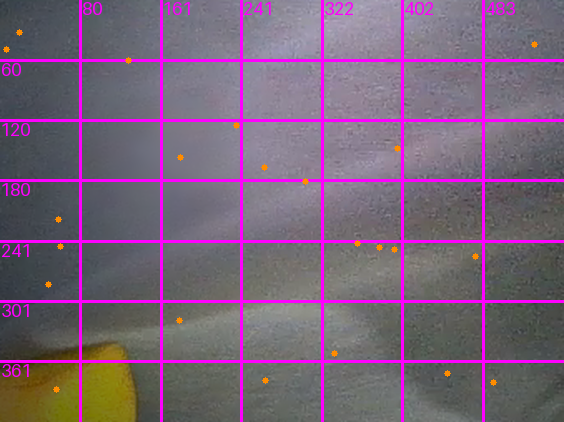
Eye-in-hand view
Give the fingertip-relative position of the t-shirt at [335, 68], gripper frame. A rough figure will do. Left 1cm, up 2cm, forward 7cm.
